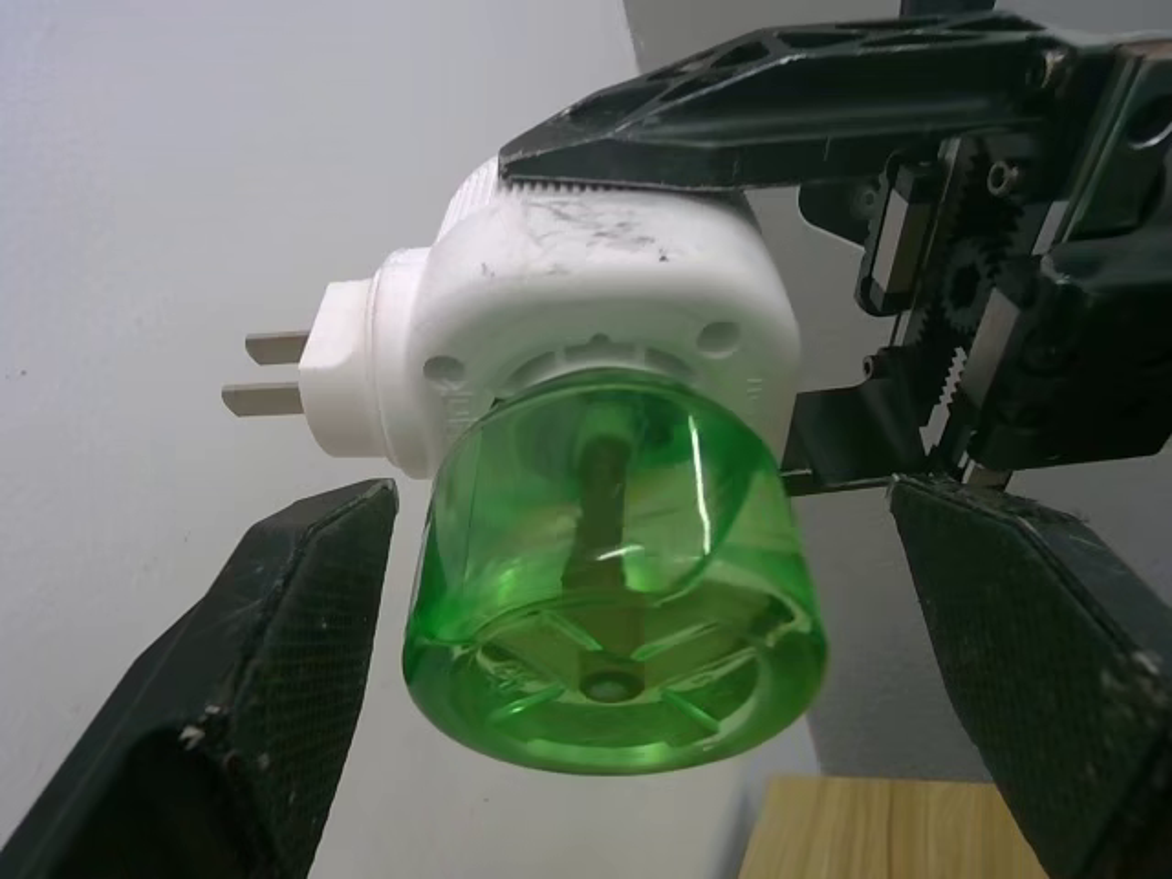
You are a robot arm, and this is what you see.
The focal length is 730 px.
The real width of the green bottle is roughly 0.041 m.
